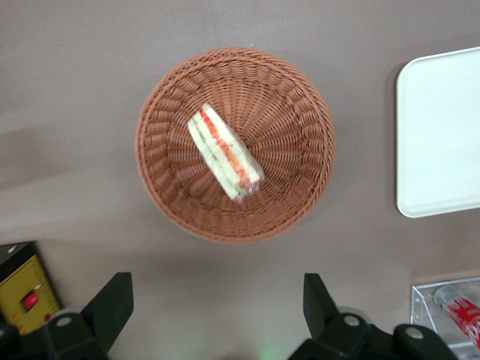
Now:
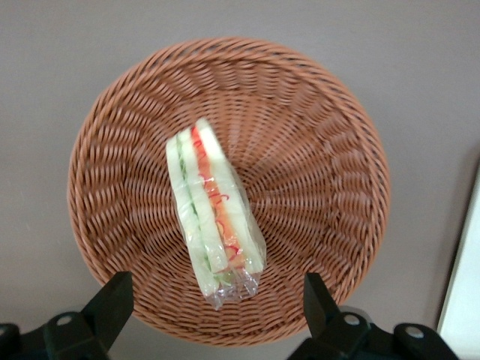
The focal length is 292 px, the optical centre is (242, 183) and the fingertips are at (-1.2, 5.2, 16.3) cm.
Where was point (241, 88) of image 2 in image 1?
[224, 77]
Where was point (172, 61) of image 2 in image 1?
[179, 74]
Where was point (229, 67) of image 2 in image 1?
[212, 68]
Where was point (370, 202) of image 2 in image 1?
[321, 128]
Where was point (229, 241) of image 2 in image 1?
[237, 168]
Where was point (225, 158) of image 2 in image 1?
[225, 124]
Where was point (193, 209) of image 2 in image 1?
[214, 157]
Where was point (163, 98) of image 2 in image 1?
[178, 97]
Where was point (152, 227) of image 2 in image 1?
[192, 180]
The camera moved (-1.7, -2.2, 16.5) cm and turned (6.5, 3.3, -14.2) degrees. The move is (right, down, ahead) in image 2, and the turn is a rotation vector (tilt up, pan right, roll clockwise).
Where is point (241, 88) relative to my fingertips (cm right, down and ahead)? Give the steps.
Match in image 1: (224, 77)
Lens distortion: small
Without the rotation = (224, 77) rotated by (-6.5, -3.3, 14.2) degrees = (230, 109)
Disparity in y = 109 - 88 = 21 px
Pixels from centre = 109 - 183 = -74 px
Depth = (focal length · move down - pixels from centre · move ahead) / disparity = (292 · (-2.2) - (-74) · 16.5) / 21 = (-642.4 - (-1221)) / 21 = 578.6 / 21 = 27.6 cm
Right of the camera ≈ 0.0 cm
Down from the camera ≈ -9.1 cm
From the fingertips = (right, down, depth) - fingertips = (0.0, -9.1, 27.6) - (-1.2, 5.2, 16.3) = (1.2, -14.3, 11.3) cm
Between the fingers? no
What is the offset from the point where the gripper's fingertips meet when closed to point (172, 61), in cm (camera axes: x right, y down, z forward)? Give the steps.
Match in image 1: (179, 74)
Lens distortion: small
Without the rotation = (179, 74) rotated by (-6.5, -3.3, 14.2) degrees = (188, 95)
Disparity in y = 95 - 61 = 34 px
Pixels from centre = 95 - 183 = -88 px
Depth = (focal length · move down - pixels from centre · move ahead) / disparity = (292 · (-2.2) - (-88) · 16.5) / 34 = (-642.4 - (-1452)) / 34 = 809.6 / 34 = 23.8 cm
Right of the camera ≈ -5.7 cm
Down from the camera ≈ -10.1 cm
From the fingertips = (right, down, depth) - fingertips = (-5.7, -10.1, 23.8) - (-1.2, 5.2, 16.3) = (-4.5, -15.3, 7.5) cm
Between the fingers? no
